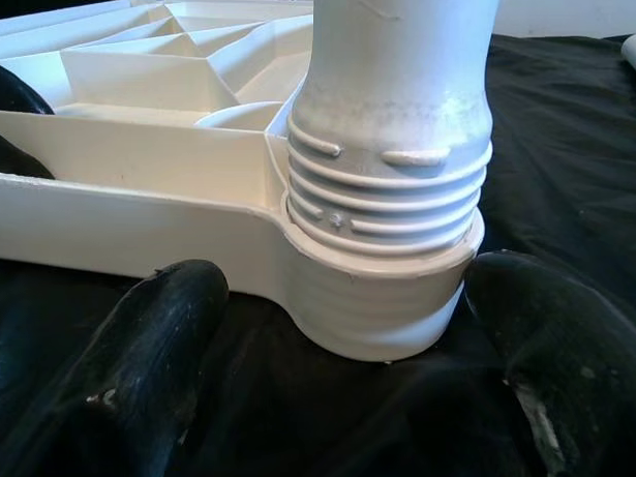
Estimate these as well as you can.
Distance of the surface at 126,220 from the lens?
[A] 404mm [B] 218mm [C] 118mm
C
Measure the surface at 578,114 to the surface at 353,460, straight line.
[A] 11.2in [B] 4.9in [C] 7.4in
A
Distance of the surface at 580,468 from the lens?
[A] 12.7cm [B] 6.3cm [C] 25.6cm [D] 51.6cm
B
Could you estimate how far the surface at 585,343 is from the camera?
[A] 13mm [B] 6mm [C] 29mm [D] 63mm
D
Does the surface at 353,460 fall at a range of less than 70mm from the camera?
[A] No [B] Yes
A
